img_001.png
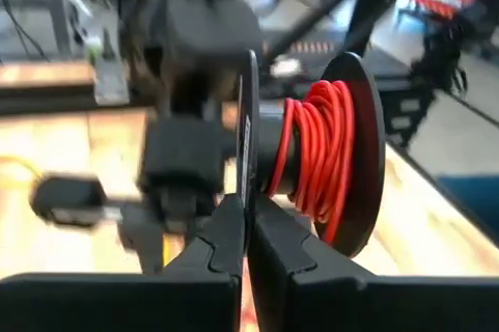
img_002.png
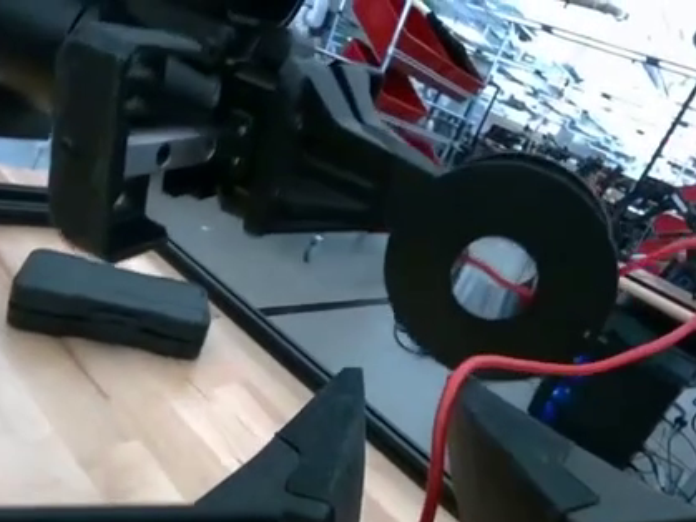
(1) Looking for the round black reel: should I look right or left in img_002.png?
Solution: right
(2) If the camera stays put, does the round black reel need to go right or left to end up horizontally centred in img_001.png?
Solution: left
